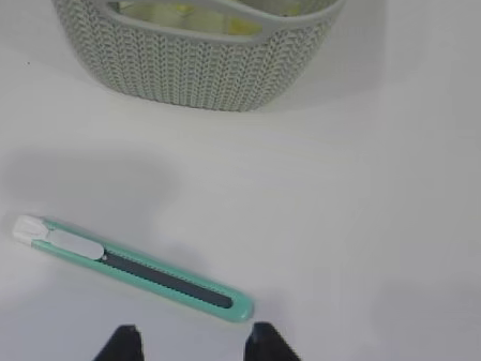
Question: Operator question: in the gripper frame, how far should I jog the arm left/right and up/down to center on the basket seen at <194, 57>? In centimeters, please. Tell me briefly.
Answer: It's 1 cm to the right and 4 cm up.

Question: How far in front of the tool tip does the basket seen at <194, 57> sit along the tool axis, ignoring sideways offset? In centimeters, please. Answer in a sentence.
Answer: Moving straight along its axis, the tool tip reaches the level of the basket seen at <194, 57> after 17 cm.

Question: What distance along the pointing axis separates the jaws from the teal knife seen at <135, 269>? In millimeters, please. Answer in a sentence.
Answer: The teal knife seen at <135, 269> lies ahead of the gripper tips, along the gripper axis, by 137 mm.

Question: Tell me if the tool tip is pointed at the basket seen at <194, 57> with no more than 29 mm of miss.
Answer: no

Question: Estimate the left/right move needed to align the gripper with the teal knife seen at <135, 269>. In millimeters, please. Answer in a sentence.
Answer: To line the gripper up with the teal knife seen at <135, 269>, it needs to move 26 mm to the left.

